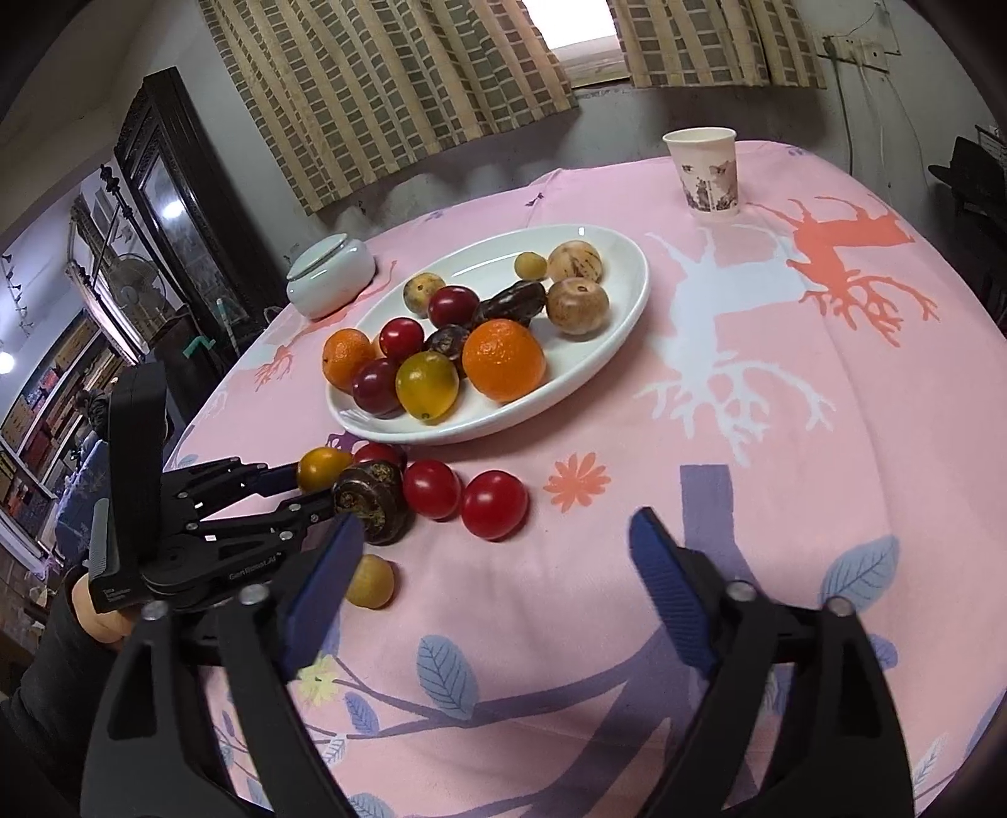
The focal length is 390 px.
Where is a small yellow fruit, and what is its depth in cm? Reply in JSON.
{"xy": [372, 586], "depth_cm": 16.5}
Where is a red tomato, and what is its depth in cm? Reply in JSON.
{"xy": [495, 504], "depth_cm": 16.8}
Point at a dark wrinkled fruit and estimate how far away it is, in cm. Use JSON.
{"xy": [522, 299], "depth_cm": 22.0}
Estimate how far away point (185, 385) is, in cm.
149.3
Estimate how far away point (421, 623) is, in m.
0.16
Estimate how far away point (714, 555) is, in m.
0.13
